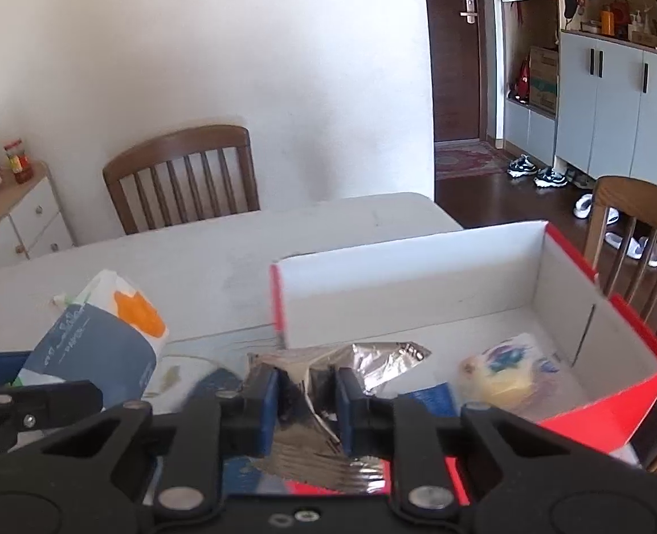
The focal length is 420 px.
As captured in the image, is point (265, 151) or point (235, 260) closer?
point (235, 260)

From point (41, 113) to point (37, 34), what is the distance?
0.261m

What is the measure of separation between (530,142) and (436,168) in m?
0.703

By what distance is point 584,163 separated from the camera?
2068 millimetres

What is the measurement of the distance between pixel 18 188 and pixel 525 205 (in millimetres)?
2388

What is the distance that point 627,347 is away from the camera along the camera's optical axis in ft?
0.893

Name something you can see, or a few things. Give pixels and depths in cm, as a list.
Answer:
- crumpled foil wrapper (363,361): 14.1 cm

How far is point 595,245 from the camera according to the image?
0.755 m

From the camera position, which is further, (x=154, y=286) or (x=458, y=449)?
(x=154, y=286)

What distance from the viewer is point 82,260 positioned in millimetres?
642

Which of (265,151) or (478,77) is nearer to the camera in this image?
(265,151)

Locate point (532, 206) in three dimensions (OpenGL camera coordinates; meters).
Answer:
(1.164, 0.347, -2.210)

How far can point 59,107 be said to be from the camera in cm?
106.0

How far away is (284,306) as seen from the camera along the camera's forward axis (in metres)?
0.397

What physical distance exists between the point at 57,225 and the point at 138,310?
49.98 inches

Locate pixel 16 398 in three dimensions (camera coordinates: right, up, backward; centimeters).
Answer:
(-11.0, -4.6, -11.6)

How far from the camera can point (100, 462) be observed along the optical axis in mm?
58

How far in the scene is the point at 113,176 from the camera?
3.582 ft
